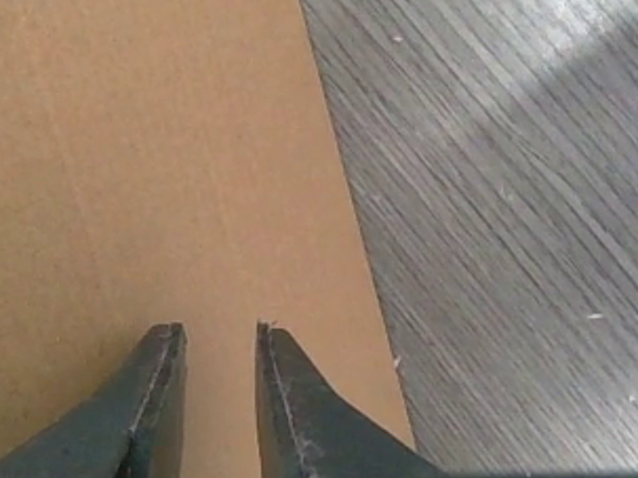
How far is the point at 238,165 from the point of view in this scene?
0.546ft

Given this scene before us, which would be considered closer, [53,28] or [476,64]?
[53,28]

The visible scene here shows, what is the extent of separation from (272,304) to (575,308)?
0.250 feet

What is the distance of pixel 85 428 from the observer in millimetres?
93

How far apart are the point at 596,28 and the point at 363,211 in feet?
0.240

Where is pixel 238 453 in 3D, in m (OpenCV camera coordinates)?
(-0.015, 0.040, 0.153)

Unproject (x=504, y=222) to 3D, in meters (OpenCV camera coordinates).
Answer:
(0.044, -0.004, 0.204)

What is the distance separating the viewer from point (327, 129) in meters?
0.199

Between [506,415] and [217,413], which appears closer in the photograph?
[217,413]

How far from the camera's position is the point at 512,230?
20.4cm

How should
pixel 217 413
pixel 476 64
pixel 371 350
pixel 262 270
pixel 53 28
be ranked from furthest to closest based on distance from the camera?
1. pixel 371 350
2. pixel 476 64
3. pixel 262 270
4. pixel 217 413
5. pixel 53 28

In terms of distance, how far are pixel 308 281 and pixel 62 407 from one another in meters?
0.081

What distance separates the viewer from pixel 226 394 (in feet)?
0.504

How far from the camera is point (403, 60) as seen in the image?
0.203 metres

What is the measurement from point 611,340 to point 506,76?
6.6 cm

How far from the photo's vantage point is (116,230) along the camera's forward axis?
5.25 inches

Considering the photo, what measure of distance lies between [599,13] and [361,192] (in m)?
0.072

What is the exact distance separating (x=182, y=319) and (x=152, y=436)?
0.051m

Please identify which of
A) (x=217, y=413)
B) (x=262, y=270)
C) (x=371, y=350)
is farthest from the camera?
(x=371, y=350)

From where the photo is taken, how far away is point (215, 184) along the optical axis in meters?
0.159

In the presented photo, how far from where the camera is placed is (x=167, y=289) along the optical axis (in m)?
0.143

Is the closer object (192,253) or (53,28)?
(53,28)

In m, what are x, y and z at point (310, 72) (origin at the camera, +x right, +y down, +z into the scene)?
(-0.002, -0.039, 0.194)
